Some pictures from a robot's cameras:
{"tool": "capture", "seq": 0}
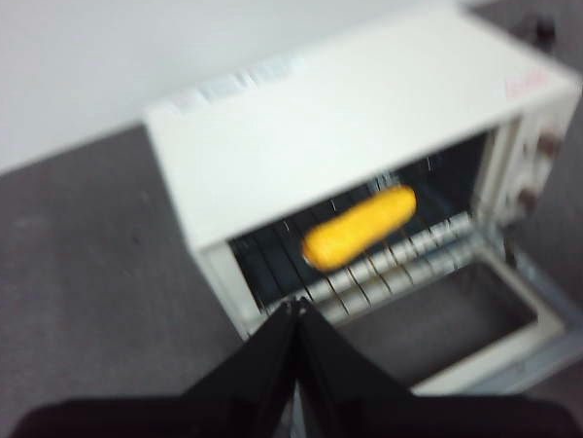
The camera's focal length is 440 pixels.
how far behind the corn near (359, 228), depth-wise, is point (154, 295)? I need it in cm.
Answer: 12.6cm
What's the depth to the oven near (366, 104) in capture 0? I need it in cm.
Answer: 39.2cm
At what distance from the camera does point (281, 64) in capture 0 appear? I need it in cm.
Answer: 46.1cm
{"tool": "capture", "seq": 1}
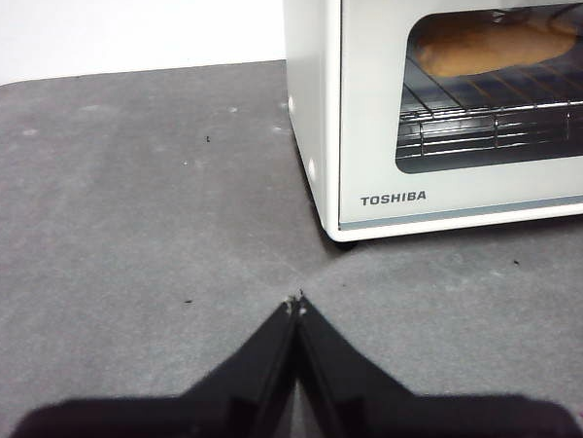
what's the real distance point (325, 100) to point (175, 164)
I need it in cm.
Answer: 23.1cm
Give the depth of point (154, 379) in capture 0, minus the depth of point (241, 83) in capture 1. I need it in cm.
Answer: -12.3cm
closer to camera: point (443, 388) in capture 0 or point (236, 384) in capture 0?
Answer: Point (236, 384) in capture 0
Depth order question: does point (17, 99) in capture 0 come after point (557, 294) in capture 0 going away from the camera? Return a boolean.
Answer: True
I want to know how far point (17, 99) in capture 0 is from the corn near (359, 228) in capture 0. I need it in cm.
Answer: 57.1cm
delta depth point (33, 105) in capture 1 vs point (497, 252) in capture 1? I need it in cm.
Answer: 27.0cm
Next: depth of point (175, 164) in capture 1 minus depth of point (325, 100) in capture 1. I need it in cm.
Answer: 19.1cm
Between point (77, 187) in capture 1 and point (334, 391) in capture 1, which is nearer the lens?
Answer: Point (334, 391) in capture 1
